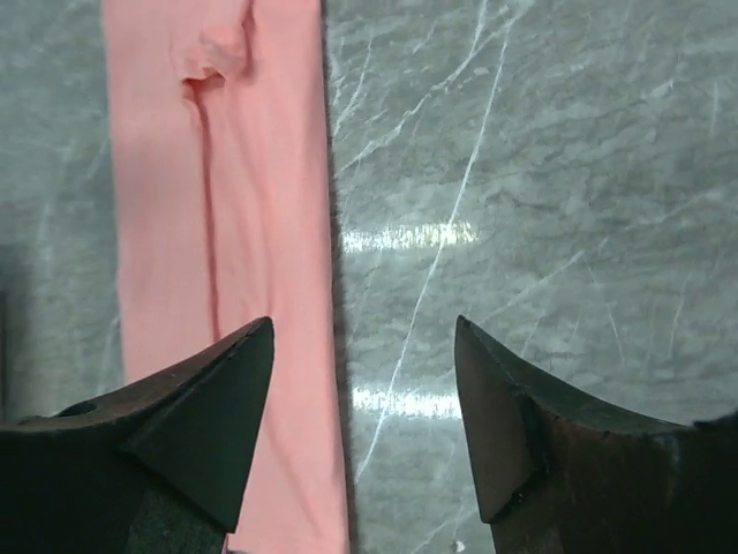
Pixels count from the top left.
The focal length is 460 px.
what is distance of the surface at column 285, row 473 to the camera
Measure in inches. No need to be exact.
14 in.
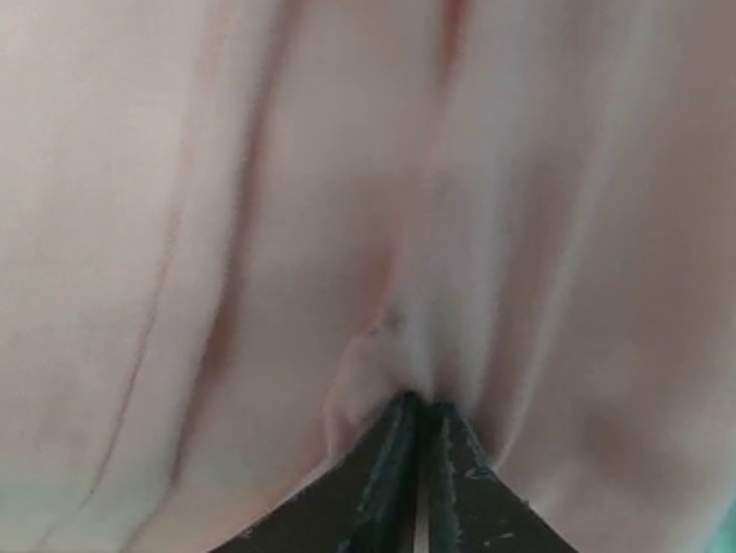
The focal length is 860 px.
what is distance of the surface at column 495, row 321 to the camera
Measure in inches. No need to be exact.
6 in.
